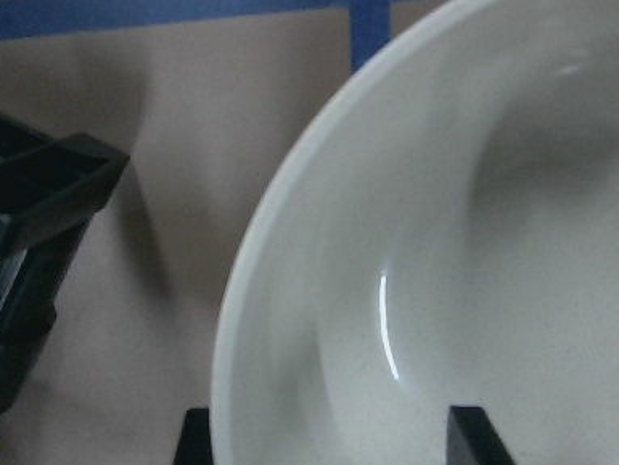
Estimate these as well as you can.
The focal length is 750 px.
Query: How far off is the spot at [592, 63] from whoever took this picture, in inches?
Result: 6.6 inches, roughly.
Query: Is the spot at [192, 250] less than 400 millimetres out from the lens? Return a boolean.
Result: True
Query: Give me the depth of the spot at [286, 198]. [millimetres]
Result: It's roughly 161 millimetres from the lens.
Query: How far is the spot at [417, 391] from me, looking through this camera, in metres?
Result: The depth is 0.196 metres.
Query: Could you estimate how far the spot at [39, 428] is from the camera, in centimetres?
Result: It's about 21.9 centimetres away.
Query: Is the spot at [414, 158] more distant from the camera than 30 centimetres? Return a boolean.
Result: False
